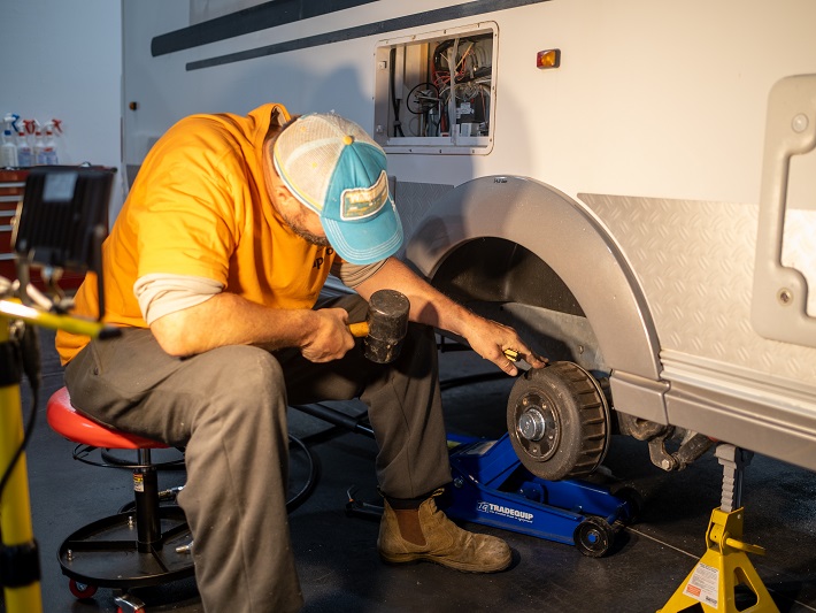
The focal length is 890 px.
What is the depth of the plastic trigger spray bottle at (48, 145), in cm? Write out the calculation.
Endpoints: (47, 121), (48, 165)
Actual size: about 35.7 cm
Apparent size = sqrt((48 - 47)^2 + (165 - 121)^2) = 44 px
Depth = focal length * actual size / apparent size = 890 * 35.7 / 44 = 722.1 cm
